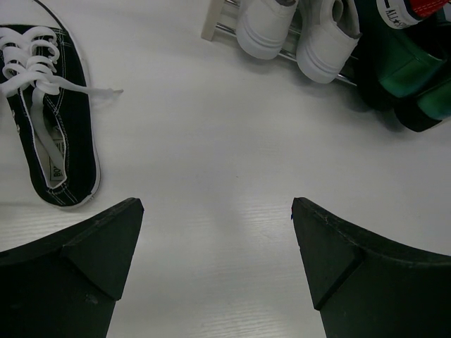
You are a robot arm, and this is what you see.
Prompt: A time-of-flight sensor at the camera times light round trips. Which gives the shorter round trip: the black shoe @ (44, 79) or the white sneaker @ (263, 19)?
Response: the black shoe

Prompt: If the black shoe tows the white sneaker behind it, which way is the pair heading in the image, left or right?
Response: left

Prompt: To widen the gap between the white sneaker and the black shoe by moving only the white sneaker, should it be shoved left or right in the image?
Response: right

Prompt: After exchanging the positions of the white sneaker and the black shoe, would the camera see the black shoe as the more distant of the two?
Response: yes

Prompt: If the photo is trimmed a little at a time from the top, which of the black shoe or the white sneaker gets cut off first?
Response: the white sneaker

